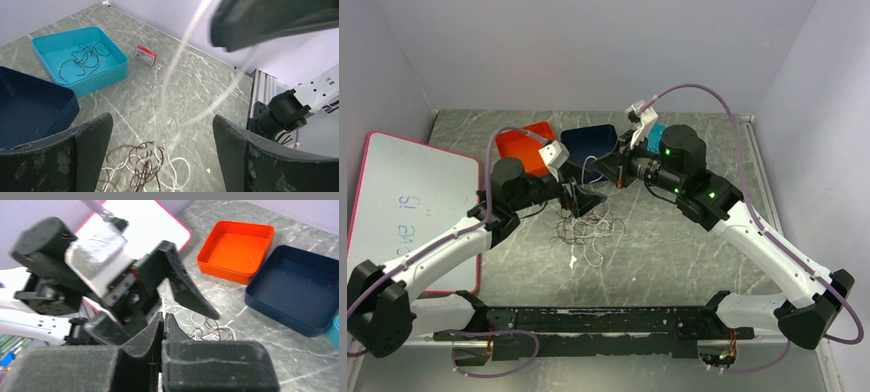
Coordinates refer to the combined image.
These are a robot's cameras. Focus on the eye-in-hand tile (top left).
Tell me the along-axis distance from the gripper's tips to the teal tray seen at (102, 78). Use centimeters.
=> 23.2 centimeters
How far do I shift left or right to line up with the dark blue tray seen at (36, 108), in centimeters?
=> 29.3 centimeters left
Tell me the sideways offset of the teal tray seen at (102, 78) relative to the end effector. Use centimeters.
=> 16.7 centimeters left
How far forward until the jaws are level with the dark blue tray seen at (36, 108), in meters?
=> 0.139 meters
